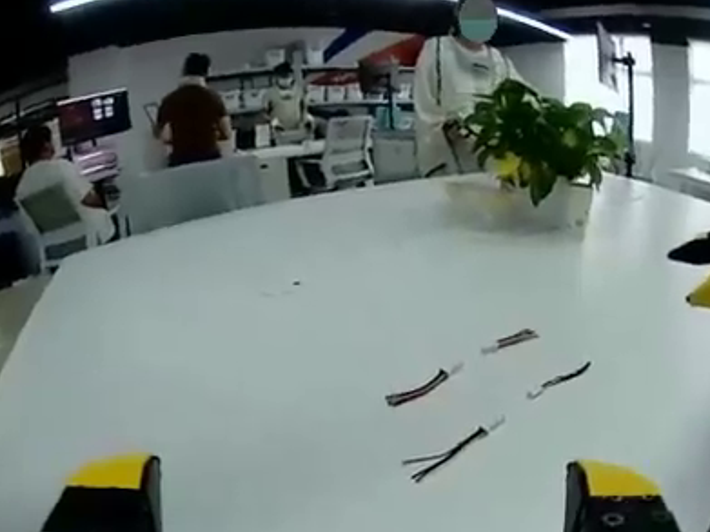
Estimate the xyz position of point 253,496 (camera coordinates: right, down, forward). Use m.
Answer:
(-0.079, 0.172, 0.244)

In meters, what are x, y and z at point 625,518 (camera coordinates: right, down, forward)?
(0.066, 0.060, 0.060)

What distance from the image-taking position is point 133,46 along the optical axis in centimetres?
412.2

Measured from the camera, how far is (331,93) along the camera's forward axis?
5449mm

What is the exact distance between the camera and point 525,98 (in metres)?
0.74

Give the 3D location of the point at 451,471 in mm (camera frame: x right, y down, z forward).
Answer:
(73, 156, 256)

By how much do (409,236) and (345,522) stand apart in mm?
610

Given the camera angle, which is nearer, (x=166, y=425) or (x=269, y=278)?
(x=166, y=425)

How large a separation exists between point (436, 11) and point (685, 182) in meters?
4.54

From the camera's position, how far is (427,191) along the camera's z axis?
1.18m

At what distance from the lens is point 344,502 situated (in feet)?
0.78

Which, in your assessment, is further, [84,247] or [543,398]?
[84,247]

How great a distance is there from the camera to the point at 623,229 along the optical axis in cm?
78.4

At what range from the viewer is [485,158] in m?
0.88

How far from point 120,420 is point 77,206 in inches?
77.44

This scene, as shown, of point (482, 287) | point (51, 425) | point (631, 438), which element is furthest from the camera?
point (482, 287)

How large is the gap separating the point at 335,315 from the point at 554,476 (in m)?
0.33

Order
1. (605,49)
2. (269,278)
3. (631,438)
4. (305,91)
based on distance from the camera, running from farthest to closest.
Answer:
(305,91), (605,49), (269,278), (631,438)

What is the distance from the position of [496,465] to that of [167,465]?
272 millimetres

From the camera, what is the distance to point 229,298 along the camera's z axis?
56.2cm

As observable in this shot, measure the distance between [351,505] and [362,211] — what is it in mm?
816

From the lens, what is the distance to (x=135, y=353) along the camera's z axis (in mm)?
430

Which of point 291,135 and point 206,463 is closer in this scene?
point 206,463
